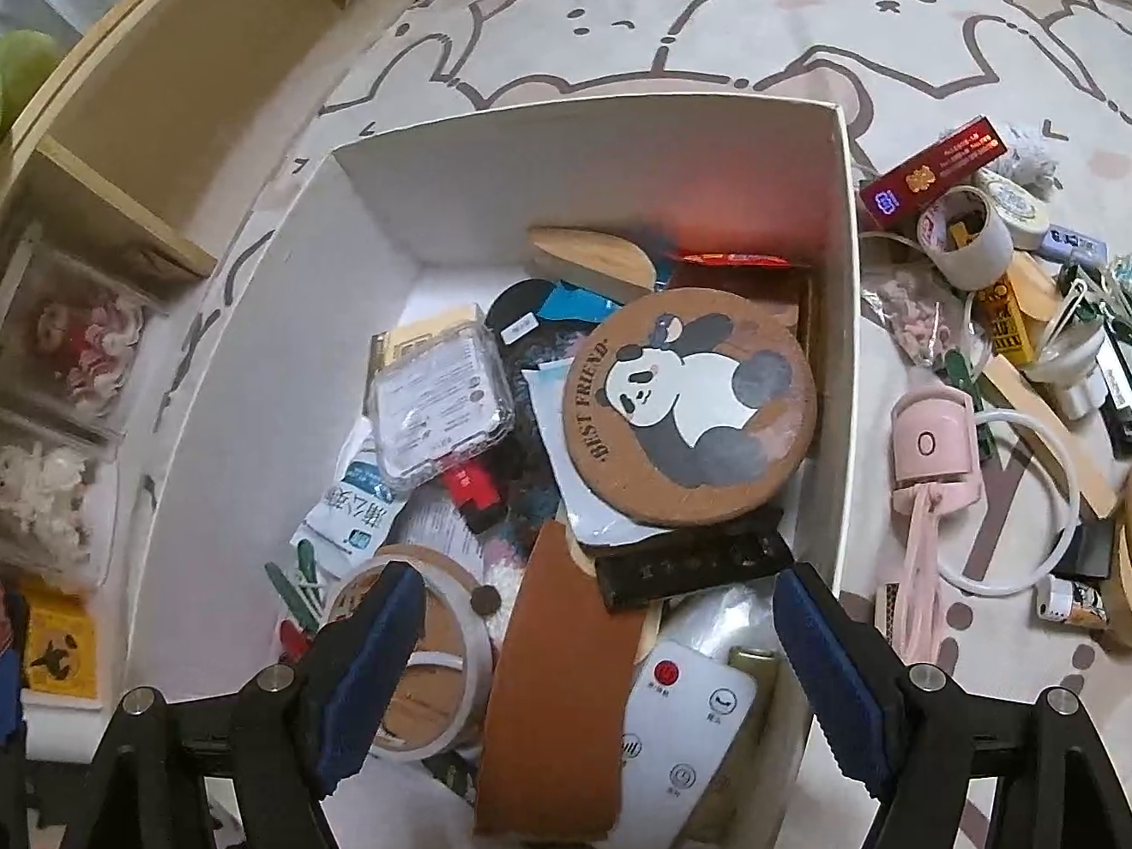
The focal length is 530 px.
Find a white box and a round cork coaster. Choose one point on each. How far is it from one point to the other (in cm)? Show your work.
White box: at (408, 225), depth ≈ 29.5 cm
Round cork coaster: at (689, 399), depth ≈ 19.5 cm
Offset in the image plane ≈ 19.1 cm
Depth offset = 29.5 − 19.5 = 10.0 cm
Total distance = √(offset in the image plane² + depth offset²) = √(19.1² + 10.0²) = 21.6 cm
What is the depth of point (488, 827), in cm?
13.8
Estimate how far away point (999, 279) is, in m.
0.192
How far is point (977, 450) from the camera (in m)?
0.187
